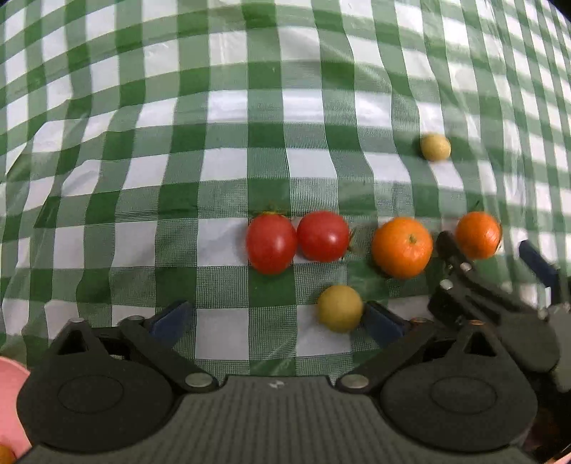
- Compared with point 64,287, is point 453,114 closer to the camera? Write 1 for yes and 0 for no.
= 0
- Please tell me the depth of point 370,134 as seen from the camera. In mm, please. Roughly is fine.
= 198
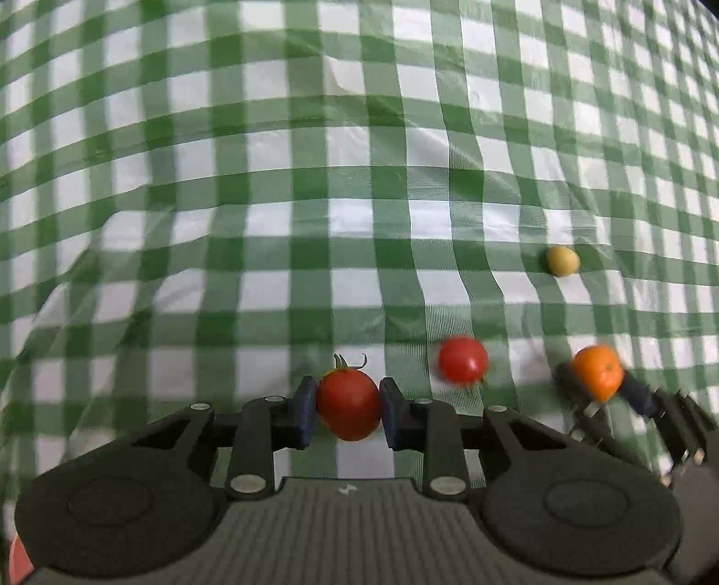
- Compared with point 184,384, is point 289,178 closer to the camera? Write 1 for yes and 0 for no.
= 0
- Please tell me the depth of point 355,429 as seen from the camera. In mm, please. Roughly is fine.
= 131
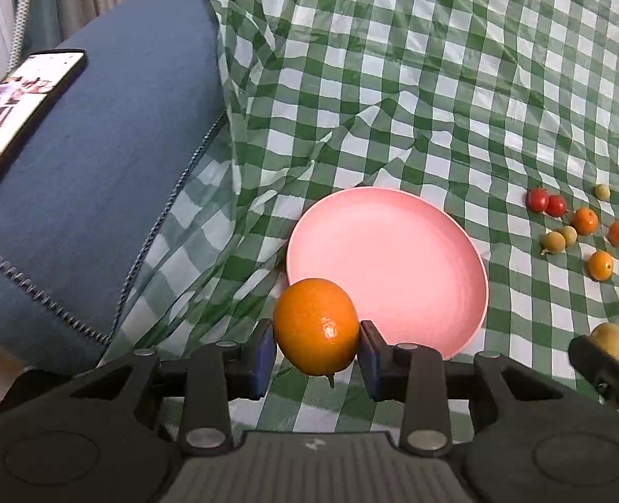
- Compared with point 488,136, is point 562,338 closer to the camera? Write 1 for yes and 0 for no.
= 1
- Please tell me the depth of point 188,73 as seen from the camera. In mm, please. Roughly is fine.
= 324
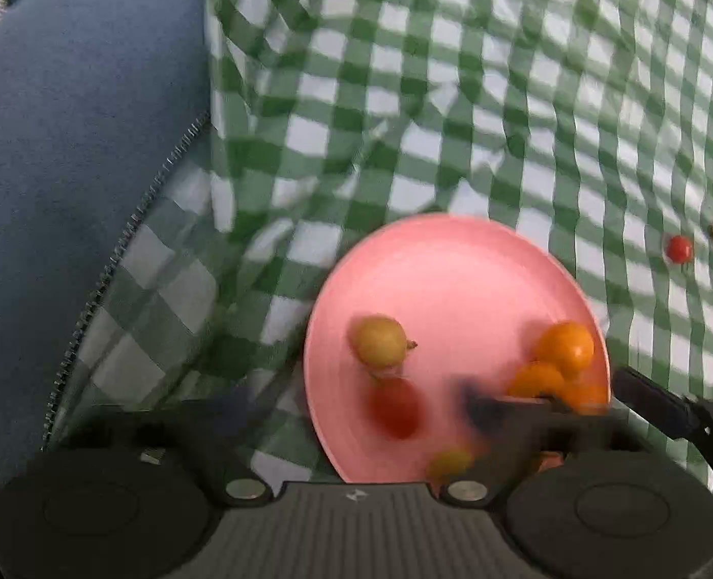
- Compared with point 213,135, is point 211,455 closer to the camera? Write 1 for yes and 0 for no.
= 1
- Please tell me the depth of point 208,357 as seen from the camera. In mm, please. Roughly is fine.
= 202
